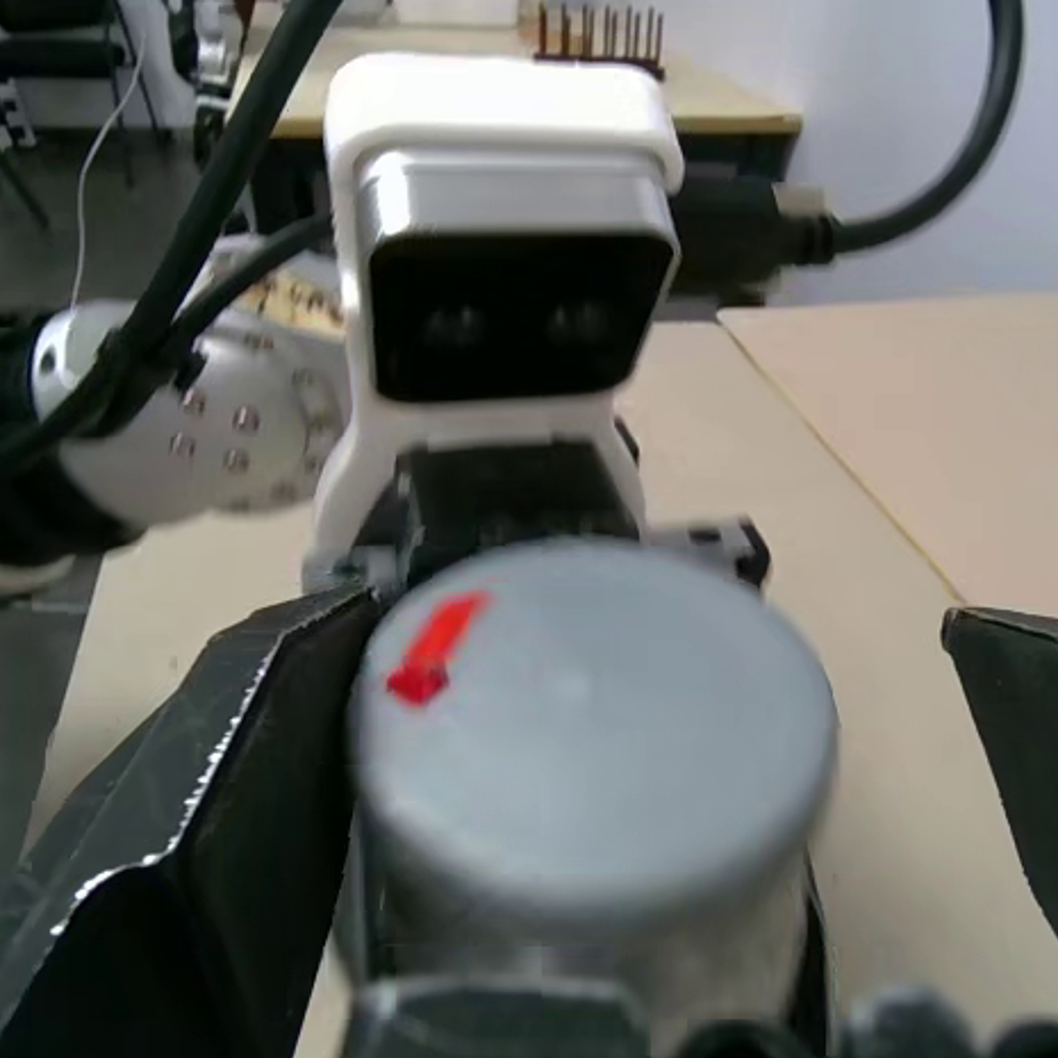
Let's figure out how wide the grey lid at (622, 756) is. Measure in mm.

Approximately 44 millimeters

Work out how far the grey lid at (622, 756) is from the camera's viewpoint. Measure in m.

Approximately 0.079 meters

